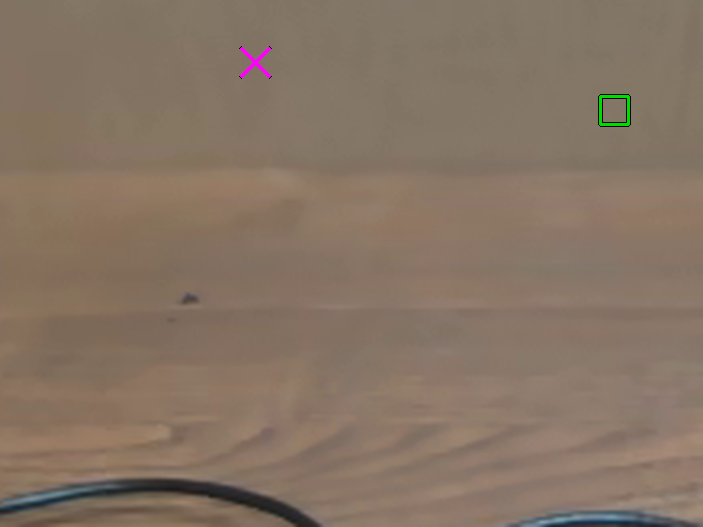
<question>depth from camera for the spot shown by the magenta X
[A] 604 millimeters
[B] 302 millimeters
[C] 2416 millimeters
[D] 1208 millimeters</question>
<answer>[A] 604 millimeters</answer>
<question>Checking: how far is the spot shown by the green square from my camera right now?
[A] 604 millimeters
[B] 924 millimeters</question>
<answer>[A] 604 millimeters</answer>
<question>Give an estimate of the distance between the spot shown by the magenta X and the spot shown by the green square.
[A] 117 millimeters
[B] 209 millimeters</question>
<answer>[B] 209 millimeters</answer>
